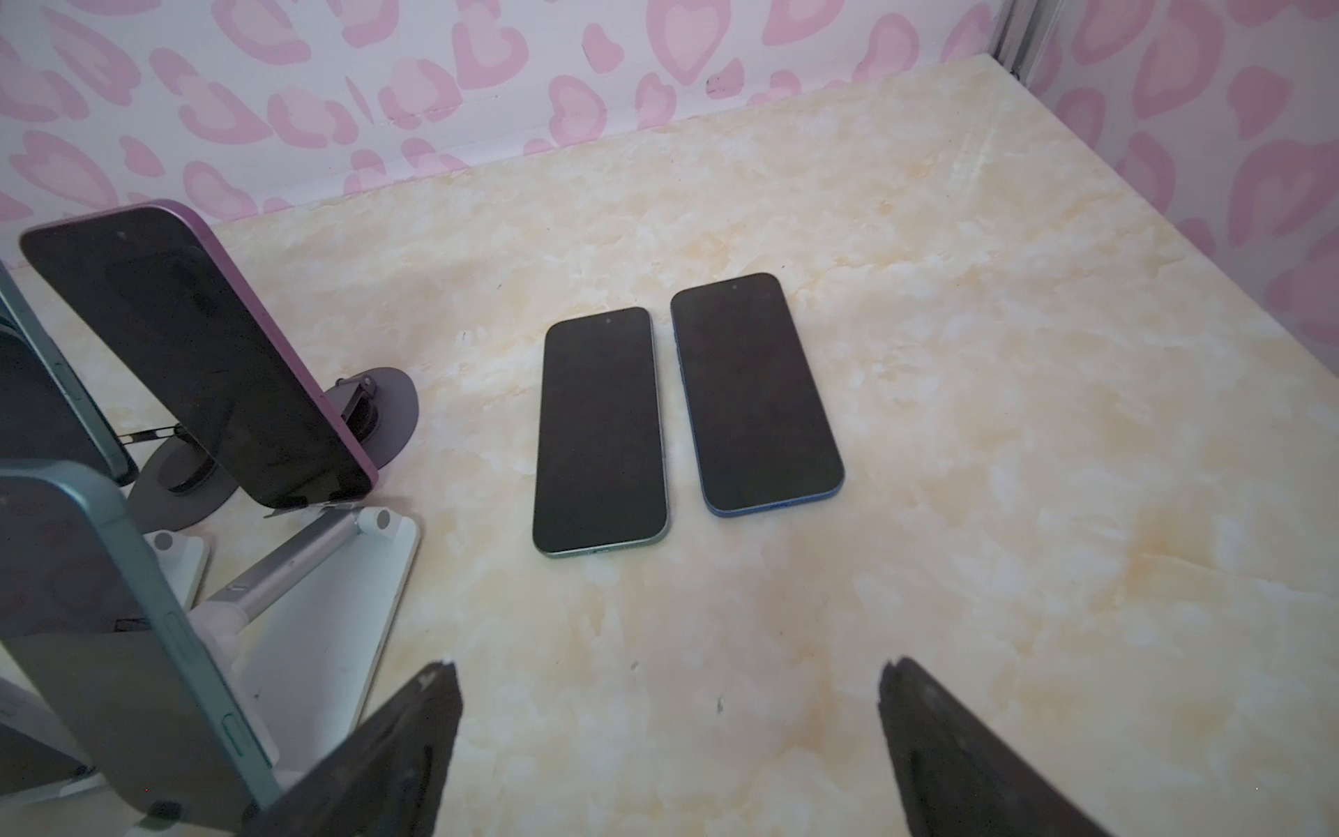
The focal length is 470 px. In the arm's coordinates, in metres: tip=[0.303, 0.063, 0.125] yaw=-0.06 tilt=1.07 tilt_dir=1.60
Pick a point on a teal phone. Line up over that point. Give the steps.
Teal phone: at (127, 681)
Going straight down, the gripper lands at: (710, 725)
Offset right in the image ≈ -0.176 m
Offset up in the image ≈ 0.009 m
Image right, in the arm's axes = (cos(yaw), sin(yaw)) = (cos(-0.06), sin(-0.06)) = (0.998, -0.060)
Image up, in the arm's axes = (-sin(yaw), cos(yaw)) = (0.060, 0.998)
Move = offset right * image right + offset up * image up = -0.176 * (0.998, -0.060) + 0.009 * (0.060, 0.998) = (-0.175, 0.020) m
Target = tip + move = (0.303, 0.063) + (-0.175, 0.020) = (0.128, 0.083) m
Length of the move = sqrt((-0.175)^2 + 0.020^2) = 0.176 m
Lined up already (within 0.02 m)? 0.176 >= 0.02, so no
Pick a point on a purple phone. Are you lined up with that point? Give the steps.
Purple phone: at (137, 266)
Going straight down, the gripper lands at: (710, 725)
Offset right in the image ≈ -0.206 m
Offset up in the image ≈ 0.142 m
Image right, in the arm's axes = (cos(yaw), sin(yaw)) = (cos(-0.06), sin(-0.06)) = (0.998, -0.060)
Image up, in the arm's axes = (-sin(yaw), cos(yaw)) = (0.060, 0.998)
Move = offset right * image right + offset up * image up = -0.206 * (0.998, -0.060) + 0.142 * (0.060, 0.998) = (-0.197, 0.154) m
Target = tip + move = (0.303, 0.063) + (-0.197, 0.154) = (0.106, 0.217) m
Length of the move = sqrt((-0.197)^2 + 0.154^2) = 0.250 m
Lined up (within 0.02 m)? 0.250 >= 0.02, so no
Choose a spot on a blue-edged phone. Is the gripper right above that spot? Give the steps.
Blue-edged phone: at (769, 460)
Going straight down, the gripper lands at: (710, 725)
Offset right in the image ≈ 0.039 m
Offset up in the image ≈ 0.108 m
Image right, in the arm's axes = (cos(yaw), sin(yaw)) = (cos(-0.06), sin(-0.06)) = (0.998, -0.060)
Image up, in the arm's axes = (-sin(yaw), cos(yaw)) = (0.060, 0.998)
Move = offset right * image right + offset up * image up = 0.039 * (0.998, -0.060) + 0.108 * (0.060, 0.998) = (0.045, 0.105) m
Target = tip + move = (0.303, 0.063) + (0.045, 0.105) = (0.348, 0.168) m
Length of the move = sqrt(0.045^2 + 0.105^2) = 0.114 m
Lined up (within 0.02 m)? 0.114 >= 0.02, so no
